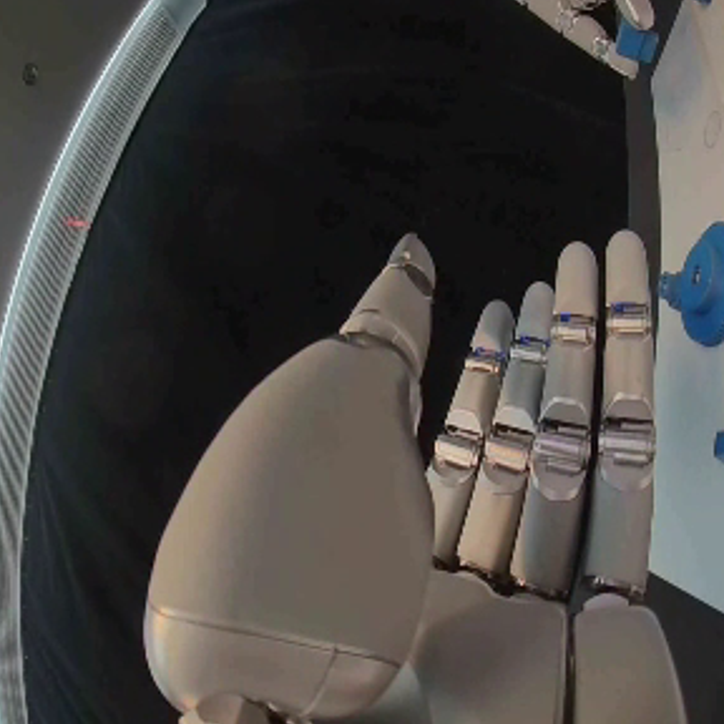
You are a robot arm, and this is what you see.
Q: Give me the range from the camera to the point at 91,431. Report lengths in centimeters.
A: 88.1cm
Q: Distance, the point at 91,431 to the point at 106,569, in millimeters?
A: 338mm
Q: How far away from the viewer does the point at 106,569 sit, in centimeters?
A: 81.1cm
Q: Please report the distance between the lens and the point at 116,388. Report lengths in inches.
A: 34.3in
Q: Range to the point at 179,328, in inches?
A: 32.7in
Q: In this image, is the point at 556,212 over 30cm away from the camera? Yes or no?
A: yes
